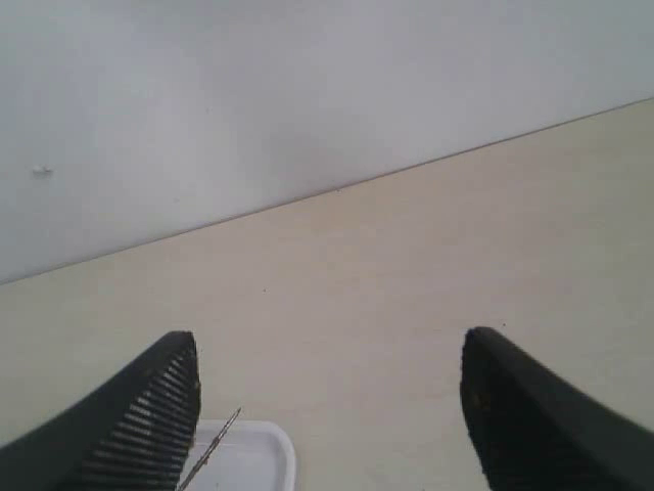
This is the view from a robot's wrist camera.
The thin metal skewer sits 294 mm from the gripper's fingertips.
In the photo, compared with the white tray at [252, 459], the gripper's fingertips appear higher.
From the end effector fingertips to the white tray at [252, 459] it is 270 mm.
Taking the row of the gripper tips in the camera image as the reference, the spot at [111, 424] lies below it.
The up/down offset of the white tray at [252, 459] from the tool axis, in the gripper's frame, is 201 mm down.
